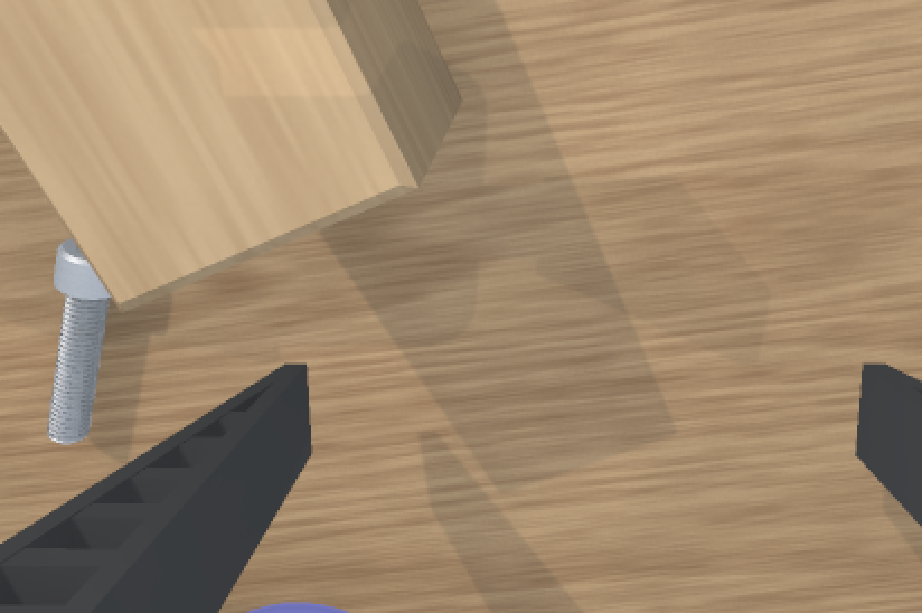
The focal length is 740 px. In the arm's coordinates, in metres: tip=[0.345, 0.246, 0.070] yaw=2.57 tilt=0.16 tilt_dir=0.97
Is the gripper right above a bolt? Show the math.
Bolt: at (77, 345)
Spot straight below the gripper: (573, 335)
Gap right in the image ≈ -0.100 m
Gap up in the image ≈ 0.004 m
Image right, in the arm's axes = (cos(yaw), sin(yaw)) = (cos(2.57), sin(2.57)) = (-0.841, 0.541)
Image up, in the arm's axes = (-sin(yaw), cos(yaw)) = (-0.541, -0.841)
Move = gap right × image right + gap up × image up = -0.100 × (-0.841, 0.541) + 0.004 × (-0.541, -0.841) = (0.082, -0.057) m
New position = tip + move = (0.345, 0.246) + (0.082, -0.057) = (0.427, 0.189) m
Distance to move = √(0.082² + (-0.057)²) = 0.100 m
Lined up (within 0.02 m)? 0.100 ≥ 0.02, so no
